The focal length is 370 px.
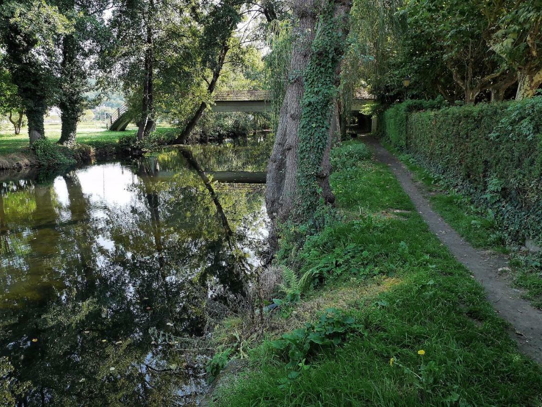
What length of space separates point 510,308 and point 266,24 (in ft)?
43.3

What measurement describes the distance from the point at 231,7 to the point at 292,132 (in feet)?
62.9

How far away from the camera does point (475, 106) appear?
9.11 m

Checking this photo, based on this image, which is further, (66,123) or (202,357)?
(66,123)

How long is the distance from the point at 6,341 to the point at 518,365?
21.7 ft

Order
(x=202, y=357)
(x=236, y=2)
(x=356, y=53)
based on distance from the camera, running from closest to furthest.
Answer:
(x=202, y=357), (x=356, y=53), (x=236, y=2)

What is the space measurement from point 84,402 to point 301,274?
11.4ft

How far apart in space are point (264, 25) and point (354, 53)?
24.0 ft

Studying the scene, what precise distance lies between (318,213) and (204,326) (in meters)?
3.16

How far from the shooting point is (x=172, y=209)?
42.8 ft

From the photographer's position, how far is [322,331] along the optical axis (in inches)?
149

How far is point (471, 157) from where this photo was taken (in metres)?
8.90

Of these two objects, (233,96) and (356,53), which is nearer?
(356,53)

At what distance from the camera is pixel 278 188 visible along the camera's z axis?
34.0ft

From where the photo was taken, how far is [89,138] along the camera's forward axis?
31.4 meters

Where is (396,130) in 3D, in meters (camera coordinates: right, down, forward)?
(7.00, -4.04, 20.74)

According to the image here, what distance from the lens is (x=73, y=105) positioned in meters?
24.6

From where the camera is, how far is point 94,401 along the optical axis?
453 cm

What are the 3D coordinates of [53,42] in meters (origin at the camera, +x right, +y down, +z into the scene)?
(-11.49, -8.49, 19.62)

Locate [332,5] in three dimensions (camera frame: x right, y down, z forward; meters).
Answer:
(1.26, -4.03, 7.59)

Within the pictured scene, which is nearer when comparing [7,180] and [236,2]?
[7,180]

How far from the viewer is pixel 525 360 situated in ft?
11.0

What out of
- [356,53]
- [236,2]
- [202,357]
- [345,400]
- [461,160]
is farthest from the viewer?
[236,2]
